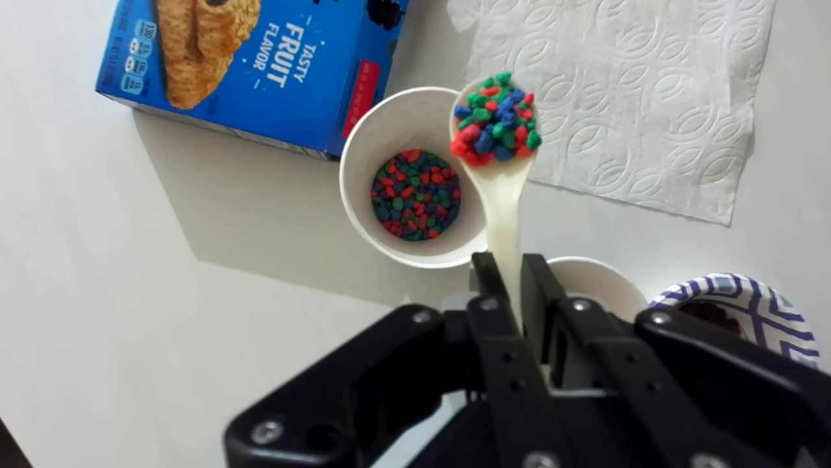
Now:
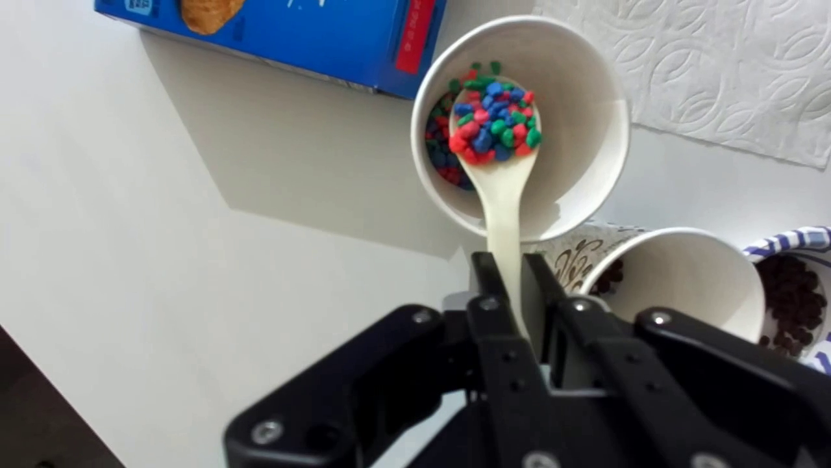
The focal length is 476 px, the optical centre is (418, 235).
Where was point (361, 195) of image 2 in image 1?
[318, 248]
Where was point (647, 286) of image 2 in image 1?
hidden
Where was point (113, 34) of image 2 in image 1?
[109, 112]
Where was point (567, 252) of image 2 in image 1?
hidden
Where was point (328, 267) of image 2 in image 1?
[286, 314]
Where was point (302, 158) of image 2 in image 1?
[266, 216]
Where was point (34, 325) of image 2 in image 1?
[3, 372]
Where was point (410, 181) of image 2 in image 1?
[361, 236]
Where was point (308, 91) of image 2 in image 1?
[273, 159]
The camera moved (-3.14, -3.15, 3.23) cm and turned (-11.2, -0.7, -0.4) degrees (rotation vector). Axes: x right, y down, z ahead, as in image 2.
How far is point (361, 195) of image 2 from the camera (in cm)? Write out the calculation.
Match in image 1: (318, 248)
Lens distortion: small
With the camera's turn undone = (318, 248) rotated by (11.2, 0.7, 0.4) degrees = (323, 154)
Disparity in y = 154 − 195 = -41 px
Pixels from centre = 154 − 235 = -81 px
Depth = (focal length × move down − pixels from centre × move ahead) ÷ disparity = (476 × (-3.15) − (-81) × 3.23) ÷ (-41) = (-1499.4 − (-261.63)) ÷ (-41) = -1237.77 ÷ (-41) = 30.2 cm
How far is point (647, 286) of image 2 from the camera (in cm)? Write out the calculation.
Match in image 1: hidden, so can't triangulate
Depth by eye ≈ 28.8 cm
